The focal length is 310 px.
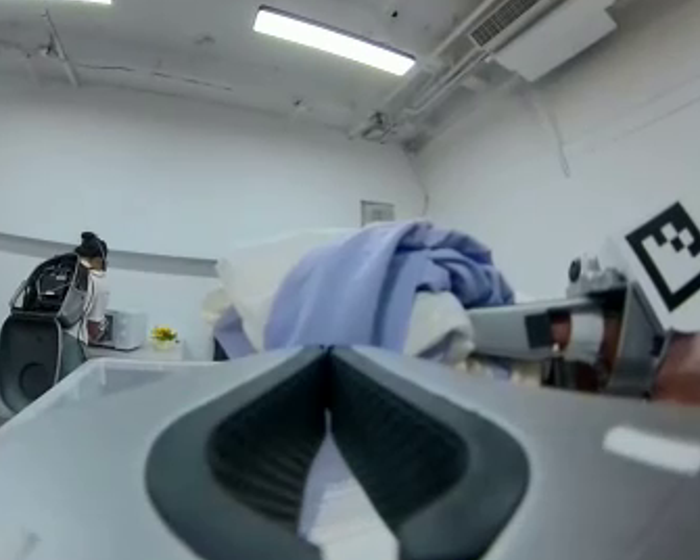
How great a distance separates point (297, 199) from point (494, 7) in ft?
7.744

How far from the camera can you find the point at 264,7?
4.354 ft

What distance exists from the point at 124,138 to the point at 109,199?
23.16 inches

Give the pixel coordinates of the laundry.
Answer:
(375, 278)

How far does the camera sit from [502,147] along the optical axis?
8.658 ft

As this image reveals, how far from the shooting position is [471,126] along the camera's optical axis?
2.922m

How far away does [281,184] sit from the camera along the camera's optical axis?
2.888m

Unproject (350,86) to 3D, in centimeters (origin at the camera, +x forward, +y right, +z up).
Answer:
(276.8, 3.3, 192.9)

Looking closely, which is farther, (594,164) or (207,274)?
(207,274)

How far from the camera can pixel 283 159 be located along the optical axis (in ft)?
9.517

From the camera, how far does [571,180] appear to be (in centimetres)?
215.2

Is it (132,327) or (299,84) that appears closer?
(132,327)

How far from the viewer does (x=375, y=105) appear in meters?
2.649

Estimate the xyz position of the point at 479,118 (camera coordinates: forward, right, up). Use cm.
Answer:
(282.0, 136.7, 157.2)

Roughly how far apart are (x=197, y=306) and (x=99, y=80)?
7.730ft

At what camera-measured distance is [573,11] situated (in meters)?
1.334

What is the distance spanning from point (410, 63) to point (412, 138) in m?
1.685
